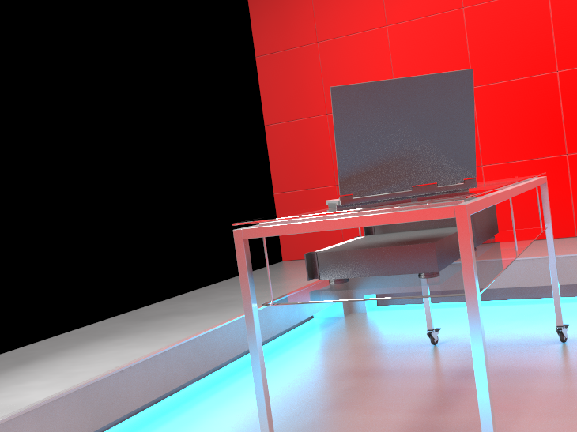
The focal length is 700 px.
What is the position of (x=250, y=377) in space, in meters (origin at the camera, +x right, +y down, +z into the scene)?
(-0.16, 0.68, 2.92)

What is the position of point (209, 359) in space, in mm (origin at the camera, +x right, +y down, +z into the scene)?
(-307, 563, 2725)

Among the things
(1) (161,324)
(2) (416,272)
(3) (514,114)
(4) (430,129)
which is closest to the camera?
(4) (430,129)

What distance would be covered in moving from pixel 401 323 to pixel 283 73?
7.19 feet

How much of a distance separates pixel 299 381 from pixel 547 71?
2616 millimetres

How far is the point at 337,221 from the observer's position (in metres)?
1.55

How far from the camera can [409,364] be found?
2.81 metres

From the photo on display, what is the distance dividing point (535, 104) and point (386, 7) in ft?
3.79

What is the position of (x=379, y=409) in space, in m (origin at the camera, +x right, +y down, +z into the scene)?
(0.30, 0.64, 2.30)

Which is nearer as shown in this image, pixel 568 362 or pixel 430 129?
pixel 430 129

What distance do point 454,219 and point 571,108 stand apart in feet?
7.83

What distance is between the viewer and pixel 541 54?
4277 mm

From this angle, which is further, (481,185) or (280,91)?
(280,91)

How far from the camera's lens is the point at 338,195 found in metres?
4.92

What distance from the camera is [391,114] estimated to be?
1.66 m

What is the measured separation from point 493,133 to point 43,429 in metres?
3.37

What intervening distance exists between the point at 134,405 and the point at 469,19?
3273mm

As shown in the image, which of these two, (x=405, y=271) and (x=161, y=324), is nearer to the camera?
(x=405, y=271)

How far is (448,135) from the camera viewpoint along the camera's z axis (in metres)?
1.69

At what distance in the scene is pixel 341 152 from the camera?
5.48 ft

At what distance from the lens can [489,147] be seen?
445 cm

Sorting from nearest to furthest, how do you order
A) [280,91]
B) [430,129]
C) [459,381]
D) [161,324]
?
1. [430,129]
2. [459,381]
3. [161,324]
4. [280,91]

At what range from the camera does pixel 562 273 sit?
3575 mm
